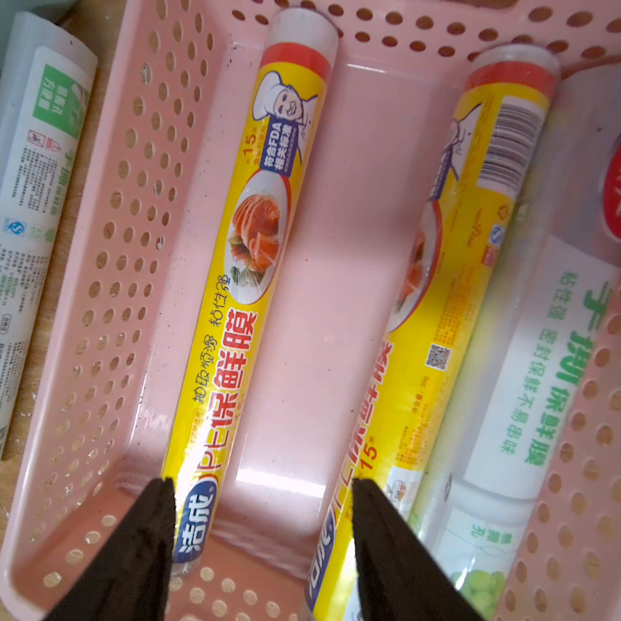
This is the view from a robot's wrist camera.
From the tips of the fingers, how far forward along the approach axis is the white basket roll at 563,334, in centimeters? Around 7.0cm to go.
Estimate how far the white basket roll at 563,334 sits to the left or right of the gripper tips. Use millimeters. 128mm right to line up with the white basket roll at 563,334.
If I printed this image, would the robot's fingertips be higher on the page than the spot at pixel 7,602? Yes.
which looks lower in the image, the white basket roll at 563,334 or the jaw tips The jaw tips are lower in the image.
